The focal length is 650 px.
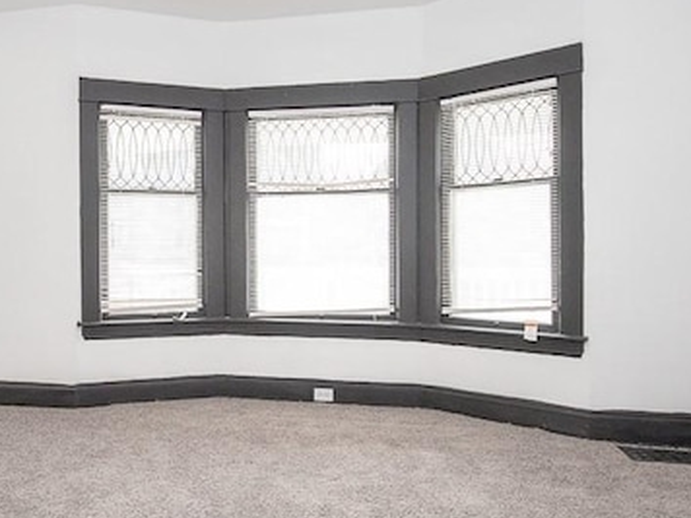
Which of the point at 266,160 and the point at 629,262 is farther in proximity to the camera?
the point at 266,160

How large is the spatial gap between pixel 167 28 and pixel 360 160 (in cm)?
162

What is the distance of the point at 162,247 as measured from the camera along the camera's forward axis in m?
4.43

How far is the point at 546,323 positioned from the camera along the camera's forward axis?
4.06m

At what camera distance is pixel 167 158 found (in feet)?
14.6

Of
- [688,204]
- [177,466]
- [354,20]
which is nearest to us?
[177,466]

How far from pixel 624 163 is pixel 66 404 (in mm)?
3700

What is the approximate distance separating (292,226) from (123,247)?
1187 millimetres

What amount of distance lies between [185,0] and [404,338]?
266 cm

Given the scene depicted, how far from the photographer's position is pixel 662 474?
328 cm

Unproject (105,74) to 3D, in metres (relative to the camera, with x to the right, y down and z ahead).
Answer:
(-1.62, -1.25, 4.19)

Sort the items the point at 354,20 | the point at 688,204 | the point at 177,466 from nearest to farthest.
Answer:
the point at 177,466, the point at 688,204, the point at 354,20

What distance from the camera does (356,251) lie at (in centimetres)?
454

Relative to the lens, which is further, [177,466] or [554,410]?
[554,410]

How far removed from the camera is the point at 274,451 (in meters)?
3.38

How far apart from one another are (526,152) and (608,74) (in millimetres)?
596

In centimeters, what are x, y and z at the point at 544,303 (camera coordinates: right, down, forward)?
(117, 26, 405)

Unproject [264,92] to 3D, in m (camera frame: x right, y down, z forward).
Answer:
(-0.57, -1.17, 4.46)

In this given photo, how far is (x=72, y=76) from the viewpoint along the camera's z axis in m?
4.11

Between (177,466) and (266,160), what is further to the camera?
(266,160)

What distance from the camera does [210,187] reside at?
4.48 metres

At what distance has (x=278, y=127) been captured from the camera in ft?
14.9

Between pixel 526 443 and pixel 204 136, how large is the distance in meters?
2.82
